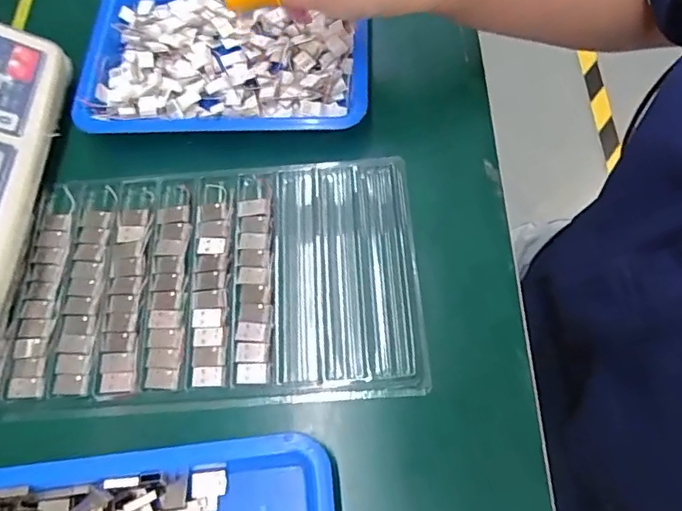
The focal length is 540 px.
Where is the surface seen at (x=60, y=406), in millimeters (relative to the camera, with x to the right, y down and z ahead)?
(-171, 91, 340)

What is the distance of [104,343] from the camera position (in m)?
0.349

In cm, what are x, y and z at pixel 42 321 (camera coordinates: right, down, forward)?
(-19.3, 4.2, 35.6)

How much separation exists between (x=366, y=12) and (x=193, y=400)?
0.268 meters

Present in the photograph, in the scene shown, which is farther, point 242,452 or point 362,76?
point 362,76

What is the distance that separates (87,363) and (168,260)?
0.080 meters

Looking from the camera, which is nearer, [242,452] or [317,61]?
[242,452]

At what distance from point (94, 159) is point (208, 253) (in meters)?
0.118

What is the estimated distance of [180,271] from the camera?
0.361 meters

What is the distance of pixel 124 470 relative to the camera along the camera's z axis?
305 mm

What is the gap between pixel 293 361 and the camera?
13.44 inches

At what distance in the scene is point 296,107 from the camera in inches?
15.76

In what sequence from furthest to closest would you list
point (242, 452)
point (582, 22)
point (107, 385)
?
point (582, 22) > point (107, 385) > point (242, 452)

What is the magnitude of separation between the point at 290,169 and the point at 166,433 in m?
0.191

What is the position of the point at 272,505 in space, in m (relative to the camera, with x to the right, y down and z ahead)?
(-0.038, 0.139, 0.314)

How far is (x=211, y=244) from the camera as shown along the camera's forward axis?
369 millimetres

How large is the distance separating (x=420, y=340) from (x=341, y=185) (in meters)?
0.120

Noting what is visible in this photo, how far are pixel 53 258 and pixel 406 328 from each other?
9.53 inches

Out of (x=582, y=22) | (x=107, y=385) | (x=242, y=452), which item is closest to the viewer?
(x=242, y=452)

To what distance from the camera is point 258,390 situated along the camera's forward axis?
1.102ft

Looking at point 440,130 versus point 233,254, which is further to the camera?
point 440,130

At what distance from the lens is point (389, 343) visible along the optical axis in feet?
1.126

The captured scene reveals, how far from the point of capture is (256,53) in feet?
1.404
